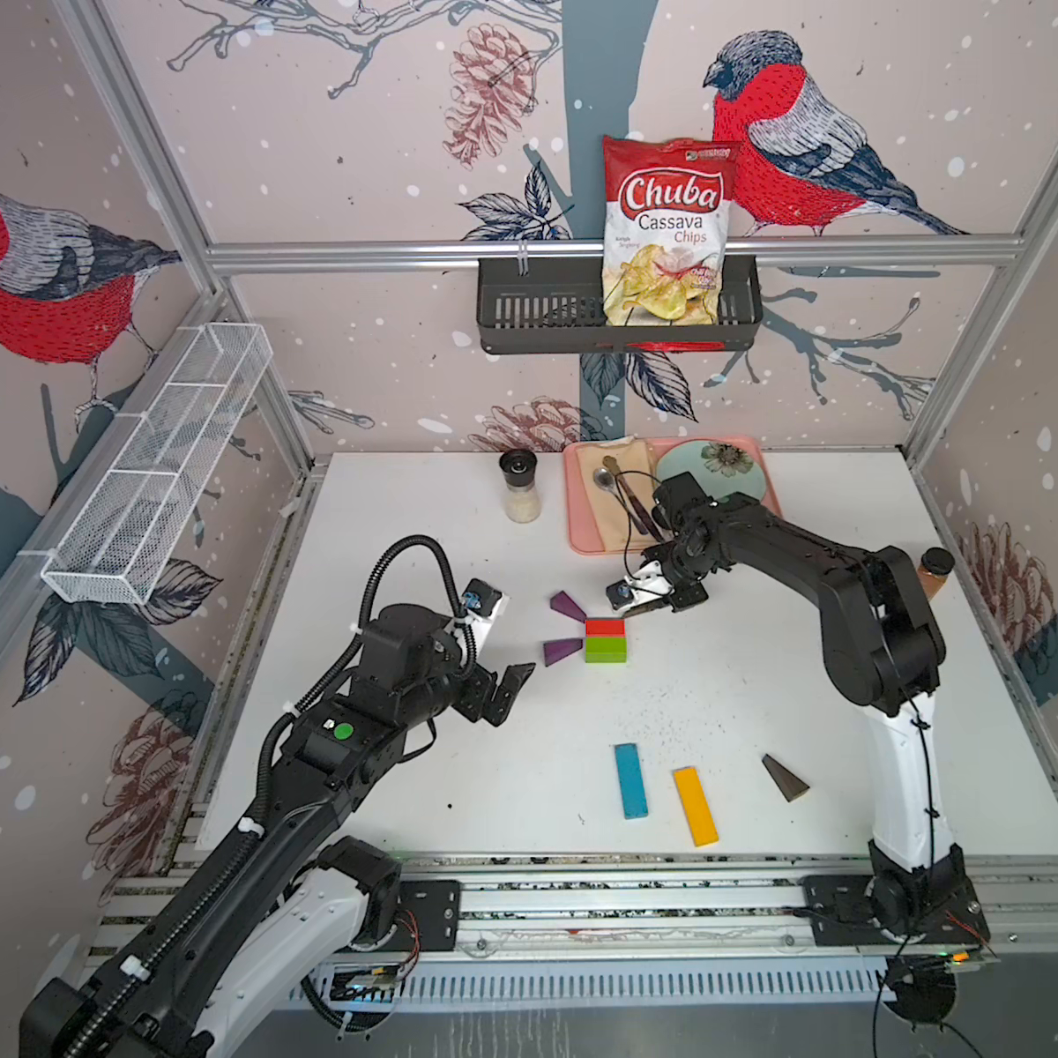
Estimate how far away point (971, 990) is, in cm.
70.7
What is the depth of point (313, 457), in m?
1.261
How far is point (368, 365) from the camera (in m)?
1.110
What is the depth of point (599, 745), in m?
0.876
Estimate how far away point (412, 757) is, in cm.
66.4
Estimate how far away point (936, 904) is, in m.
0.654
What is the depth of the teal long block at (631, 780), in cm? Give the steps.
True size: about 9.6 cm
Opposite edges: (625, 742), (637, 819)
Size in pixels = sqrt((637 - 625)^2 + (819 - 742)^2) = 78 px
Focal length: about 640 px
Distance from the camera = focal length * true size / size in pixels = 640 * 9.6 / 78 = 78.8 cm
